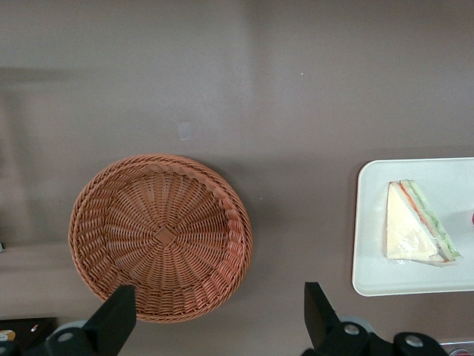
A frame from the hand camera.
Q: Along the gripper's pointing direction, how far is the fingertip plane from the reddish-brown woven basket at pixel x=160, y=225, in cm? Just the number.
A: 33.8
Q: how much left or right till im lined up with the reddish-brown woven basket
I need it in cm.
A: left by 12.6
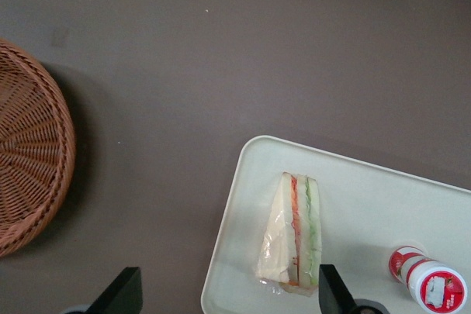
Q: Along the gripper's pointing direction, how far is the fingertip plane from the reddish-brown woven basket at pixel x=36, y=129, in cm? Just the number.
A: 26.8
Q: how much left or right till im lined up with the small red-and-white yogurt cup
I need it in cm.
A: right by 21.5
